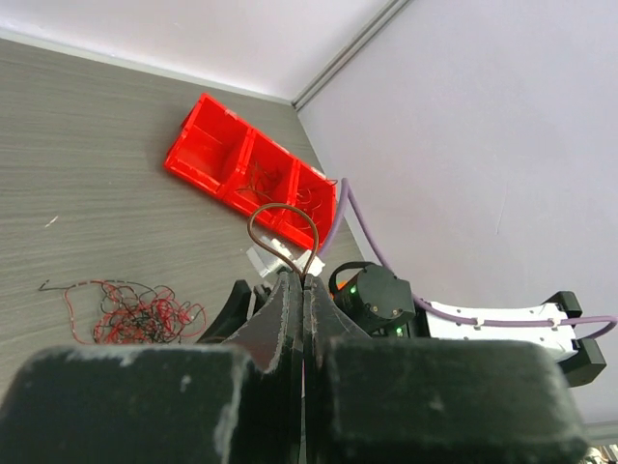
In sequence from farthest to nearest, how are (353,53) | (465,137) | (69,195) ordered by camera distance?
(353,53)
(465,137)
(69,195)

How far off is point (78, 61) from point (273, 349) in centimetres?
79.4

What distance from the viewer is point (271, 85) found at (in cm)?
102.5

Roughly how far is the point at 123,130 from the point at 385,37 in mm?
673

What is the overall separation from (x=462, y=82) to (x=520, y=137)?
0.596ft

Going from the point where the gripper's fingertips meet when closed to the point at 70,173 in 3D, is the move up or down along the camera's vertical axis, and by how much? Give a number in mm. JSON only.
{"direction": "up", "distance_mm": 110}

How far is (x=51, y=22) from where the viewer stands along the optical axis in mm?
637

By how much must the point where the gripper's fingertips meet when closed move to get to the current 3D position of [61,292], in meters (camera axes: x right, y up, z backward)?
(-0.321, -0.058, -0.340)

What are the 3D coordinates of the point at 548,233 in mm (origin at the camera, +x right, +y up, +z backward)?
(480, 1, -754)

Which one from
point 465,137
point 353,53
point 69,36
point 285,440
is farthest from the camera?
point 353,53

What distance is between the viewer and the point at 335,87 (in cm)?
106.4

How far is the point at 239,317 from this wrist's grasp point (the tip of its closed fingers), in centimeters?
24.0

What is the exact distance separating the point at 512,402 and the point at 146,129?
77.4 centimetres

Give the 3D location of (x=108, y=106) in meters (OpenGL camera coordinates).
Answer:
(-0.359, 0.226, -0.669)

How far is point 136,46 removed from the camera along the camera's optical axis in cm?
74.6

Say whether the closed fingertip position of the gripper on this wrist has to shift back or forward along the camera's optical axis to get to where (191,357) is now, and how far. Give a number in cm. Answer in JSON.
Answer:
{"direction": "back", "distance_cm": 11.6}

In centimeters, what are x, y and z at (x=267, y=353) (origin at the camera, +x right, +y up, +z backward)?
(-0.8, -2.3, -7.2)

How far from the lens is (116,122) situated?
66.5cm

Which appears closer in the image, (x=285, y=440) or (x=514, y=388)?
(x=514, y=388)

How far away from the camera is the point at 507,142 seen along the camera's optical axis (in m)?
0.79

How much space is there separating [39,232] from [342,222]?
671 millimetres

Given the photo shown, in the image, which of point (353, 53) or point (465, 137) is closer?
point (465, 137)

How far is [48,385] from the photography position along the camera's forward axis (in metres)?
0.03

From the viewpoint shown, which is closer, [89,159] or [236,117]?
[89,159]

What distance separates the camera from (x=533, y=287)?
30.70 inches

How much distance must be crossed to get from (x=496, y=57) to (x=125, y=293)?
0.84m

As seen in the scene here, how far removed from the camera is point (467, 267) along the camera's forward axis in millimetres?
864
